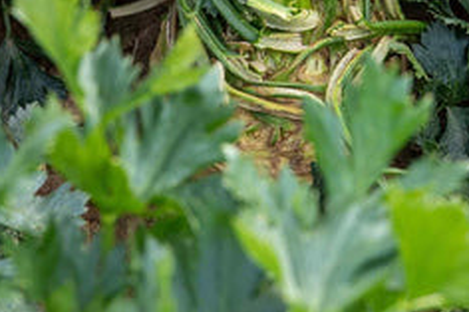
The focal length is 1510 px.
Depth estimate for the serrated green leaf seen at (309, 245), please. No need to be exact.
That's 60 cm.
